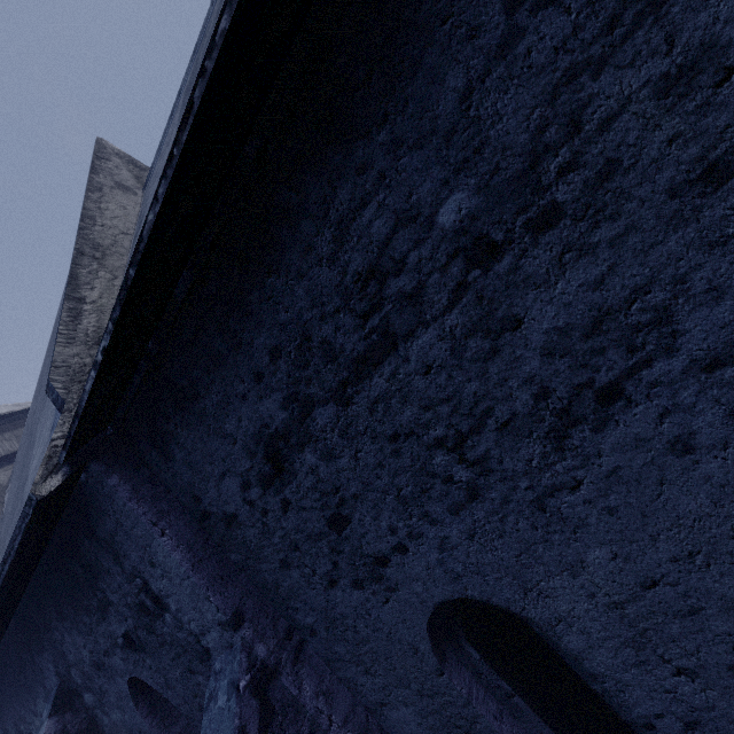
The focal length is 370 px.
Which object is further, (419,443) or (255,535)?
(255,535)

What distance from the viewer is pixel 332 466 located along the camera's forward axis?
2777 mm

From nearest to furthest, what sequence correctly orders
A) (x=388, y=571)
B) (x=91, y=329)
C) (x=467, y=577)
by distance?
(x=467, y=577) < (x=388, y=571) < (x=91, y=329)

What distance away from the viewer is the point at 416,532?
2650 mm

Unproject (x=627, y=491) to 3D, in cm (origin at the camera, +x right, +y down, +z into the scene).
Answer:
(145, 69, 204)

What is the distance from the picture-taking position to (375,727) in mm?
3357

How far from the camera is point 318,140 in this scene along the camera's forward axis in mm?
2156

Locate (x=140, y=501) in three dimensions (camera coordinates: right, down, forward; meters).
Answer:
(-2.11, 1.26, 3.43)

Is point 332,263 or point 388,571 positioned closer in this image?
point 332,263

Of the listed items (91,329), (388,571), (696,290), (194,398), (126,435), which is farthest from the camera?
(91,329)

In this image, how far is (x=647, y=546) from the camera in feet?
6.82

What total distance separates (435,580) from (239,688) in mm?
1890

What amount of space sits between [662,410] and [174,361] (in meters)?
3.38

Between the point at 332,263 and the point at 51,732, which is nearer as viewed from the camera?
the point at 332,263

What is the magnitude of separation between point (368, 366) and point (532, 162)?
1.43m

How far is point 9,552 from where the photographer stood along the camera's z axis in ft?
11.8

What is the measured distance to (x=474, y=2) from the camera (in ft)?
5.62

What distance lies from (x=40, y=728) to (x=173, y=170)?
25.5ft

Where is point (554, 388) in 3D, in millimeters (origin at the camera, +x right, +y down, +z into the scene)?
(1041, 118, 2037)

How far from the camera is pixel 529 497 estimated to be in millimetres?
2264

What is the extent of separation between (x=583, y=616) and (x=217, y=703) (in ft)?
10.1

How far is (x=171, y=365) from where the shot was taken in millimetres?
3137

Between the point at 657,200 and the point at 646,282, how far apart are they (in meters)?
0.36
